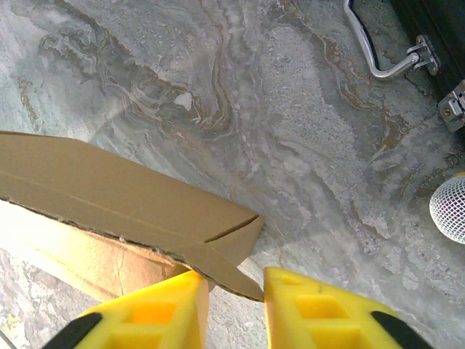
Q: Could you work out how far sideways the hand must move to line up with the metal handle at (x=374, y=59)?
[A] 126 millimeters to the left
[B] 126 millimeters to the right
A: B
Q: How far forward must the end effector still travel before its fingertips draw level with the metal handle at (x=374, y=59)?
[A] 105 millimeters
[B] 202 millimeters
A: B
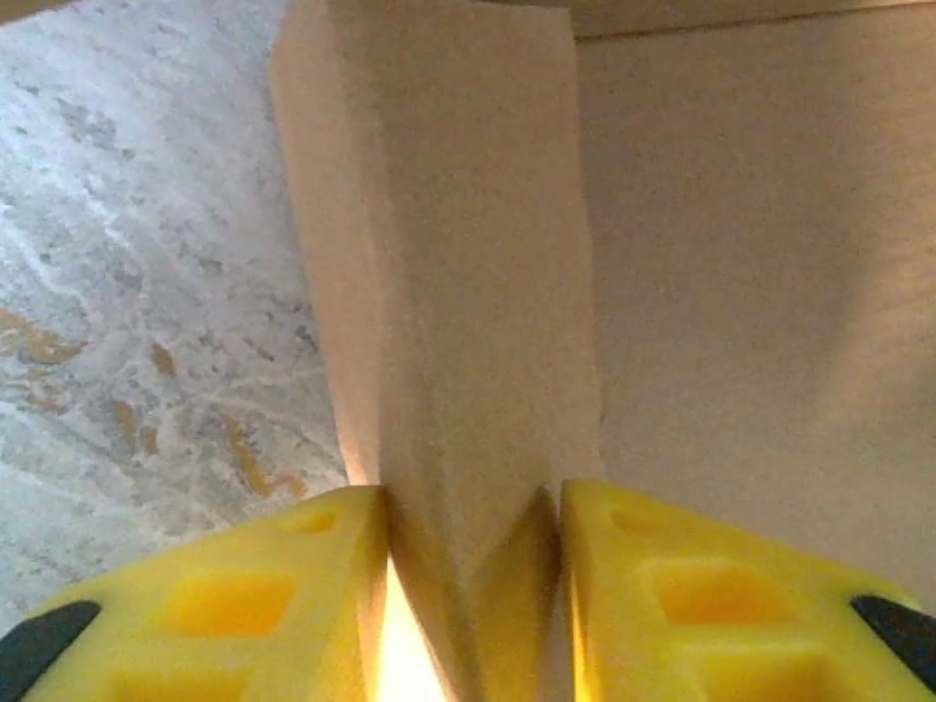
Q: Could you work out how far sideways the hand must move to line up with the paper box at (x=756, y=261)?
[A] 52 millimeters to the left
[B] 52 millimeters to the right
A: B
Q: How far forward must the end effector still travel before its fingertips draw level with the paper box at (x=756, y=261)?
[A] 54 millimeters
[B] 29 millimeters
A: A
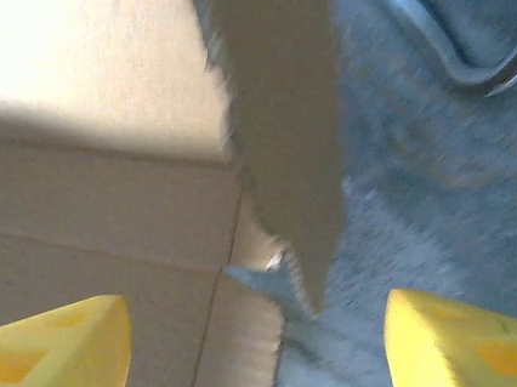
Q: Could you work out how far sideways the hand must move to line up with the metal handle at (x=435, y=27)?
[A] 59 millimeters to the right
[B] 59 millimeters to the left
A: A
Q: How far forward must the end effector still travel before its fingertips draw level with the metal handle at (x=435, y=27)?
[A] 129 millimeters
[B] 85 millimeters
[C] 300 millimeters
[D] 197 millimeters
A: B
